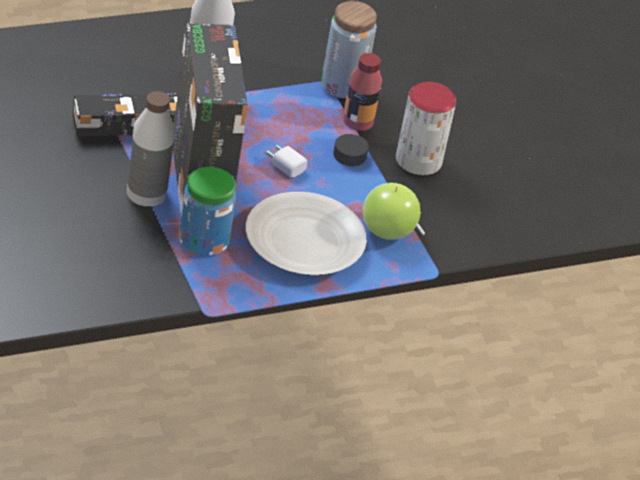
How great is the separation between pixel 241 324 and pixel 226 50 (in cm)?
121.0

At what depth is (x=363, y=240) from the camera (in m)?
3.141

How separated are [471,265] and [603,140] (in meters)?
0.363

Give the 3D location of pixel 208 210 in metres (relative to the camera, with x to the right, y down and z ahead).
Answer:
(-0.145, -0.038, 3.044)

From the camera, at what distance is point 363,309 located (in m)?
4.313

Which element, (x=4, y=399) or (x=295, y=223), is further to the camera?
(x=4, y=399)

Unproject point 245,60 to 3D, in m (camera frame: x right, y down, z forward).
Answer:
(-0.109, -0.263, 3.426)

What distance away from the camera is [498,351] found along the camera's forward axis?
4281 millimetres

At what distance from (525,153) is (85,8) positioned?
1.732 m

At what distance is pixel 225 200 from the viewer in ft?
9.988

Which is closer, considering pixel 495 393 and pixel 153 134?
pixel 153 134

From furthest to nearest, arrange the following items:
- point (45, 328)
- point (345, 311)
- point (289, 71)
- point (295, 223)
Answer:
point (345, 311)
point (289, 71)
point (295, 223)
point (45, 328)

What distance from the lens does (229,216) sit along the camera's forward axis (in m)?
3.070

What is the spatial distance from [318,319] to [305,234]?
1131 mm

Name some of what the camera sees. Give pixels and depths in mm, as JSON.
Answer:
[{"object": "plug", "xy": [288, 161], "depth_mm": 3233}, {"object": "can", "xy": [425, 128], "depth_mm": 3227}]

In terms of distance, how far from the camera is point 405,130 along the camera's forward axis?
3.253 metres

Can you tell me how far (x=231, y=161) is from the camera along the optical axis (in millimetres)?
3086

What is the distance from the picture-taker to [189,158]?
3.078 m
